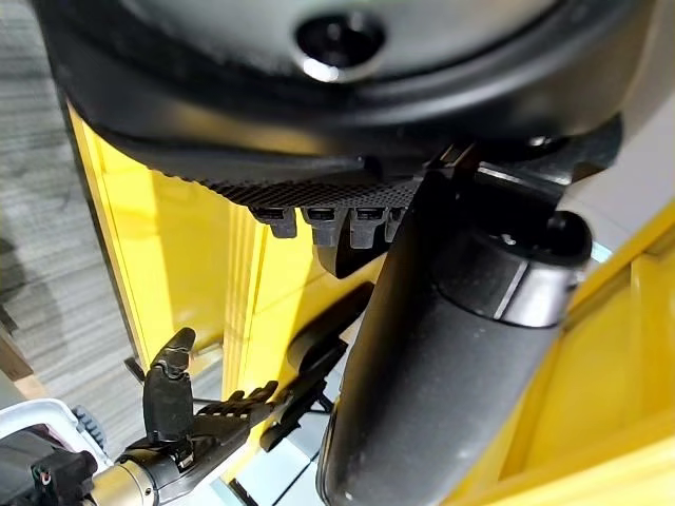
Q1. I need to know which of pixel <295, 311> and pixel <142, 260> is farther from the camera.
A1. pixel <142, 260>

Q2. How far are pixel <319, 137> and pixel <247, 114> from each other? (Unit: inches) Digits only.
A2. 0.5

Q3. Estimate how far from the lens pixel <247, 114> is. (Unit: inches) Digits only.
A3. 2.0

